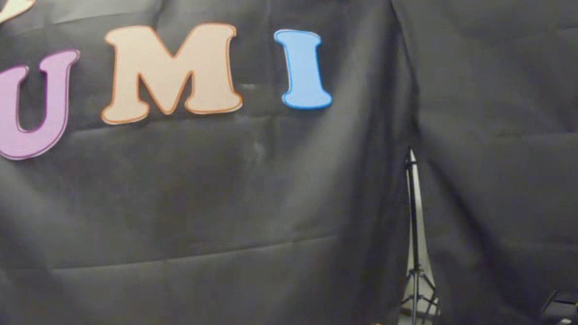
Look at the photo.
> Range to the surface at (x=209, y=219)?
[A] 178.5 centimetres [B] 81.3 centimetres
B
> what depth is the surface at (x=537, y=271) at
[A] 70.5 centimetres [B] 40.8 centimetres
A
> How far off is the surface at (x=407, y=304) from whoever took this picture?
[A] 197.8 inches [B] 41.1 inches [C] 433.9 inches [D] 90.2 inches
B
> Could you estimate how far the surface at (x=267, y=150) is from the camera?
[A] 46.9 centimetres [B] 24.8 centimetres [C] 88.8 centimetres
C
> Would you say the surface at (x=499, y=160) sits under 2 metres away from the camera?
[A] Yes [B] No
A
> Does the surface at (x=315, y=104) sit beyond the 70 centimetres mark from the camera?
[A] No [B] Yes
B
